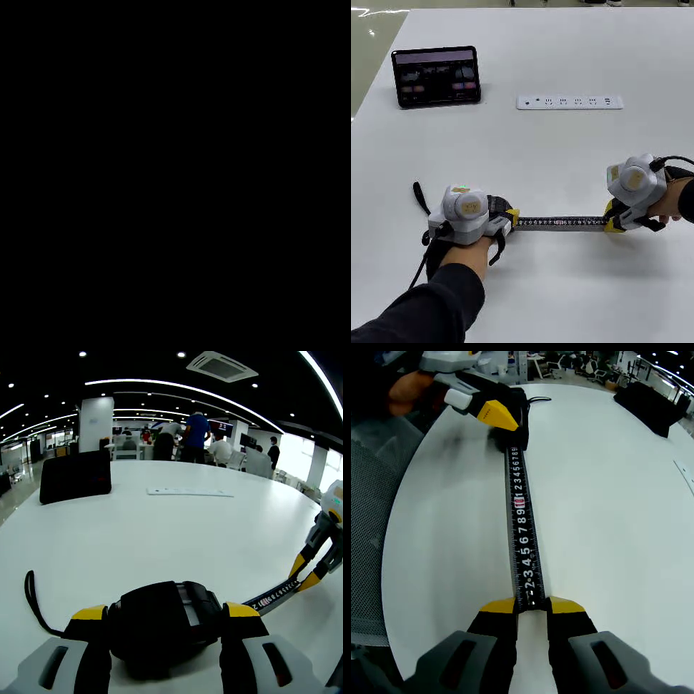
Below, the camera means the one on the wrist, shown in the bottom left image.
Camera-to-surface at 244,590 range?
1) 5 centimetres 2) 17 centimetres 3) 9 centimetres 4) 34 centimetres
Answer: 2
Looking at this photo, what's the depth of the black tape-measure case at 162,625?
1) 3 centimetres 2) 6 centimetres 3) 4 centimetres
Answer: 2
How far apart, point to point, are the surface at 289,512 and the black tape-measure case at 162,625?
1) 94 centimetres 2) 66 centimetres
Answer: 2
Camera distance of the surface at 202,477?
1) 44 centimetres 2) 67 centimetres 3) 29 centimetres 4) 19 centimetres
Answer: 2
Which has the larger distance to the camera, the surface at 191,607 or the surface at 289,512?
1) the surface at 191,607 2) the surface at 289,512
Answer: 2
How far is the surface at 42,547 from where the picture was taken?
1) 19 centimetres 2) 12 centimetres 3) 32 centimetres 4) 54 centimetres
Answer: 1
Does the camera see the surface at 207,454 from a shorter distance than the surface at 88,576?
1) Yes 2) No
Answer: 2
How far does the surface at 191,607 sit from the surface at 42,547?
1) 13 centimetres 2) 6 centimetres 3) 27 centimetres 4) 57 centimetres
Answer: 3
